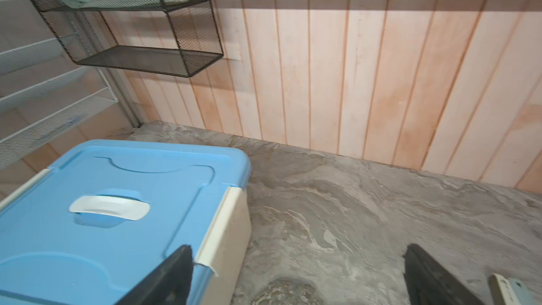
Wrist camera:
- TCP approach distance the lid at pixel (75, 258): 10 cm
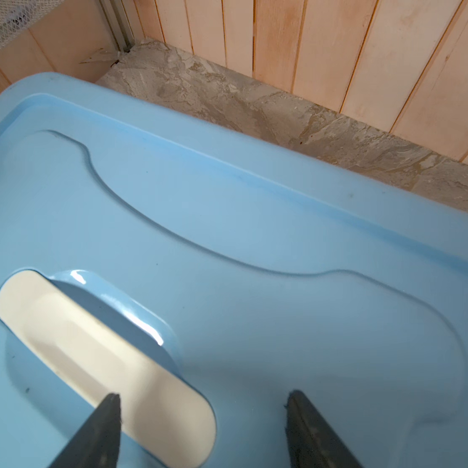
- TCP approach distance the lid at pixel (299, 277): 3 cm
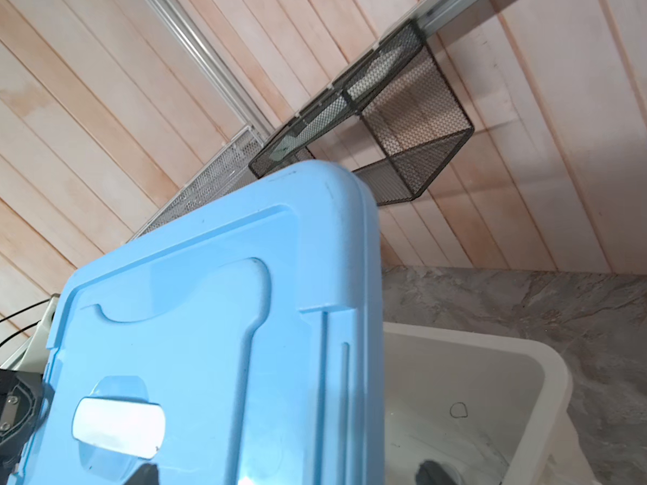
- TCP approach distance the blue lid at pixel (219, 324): 9 cm
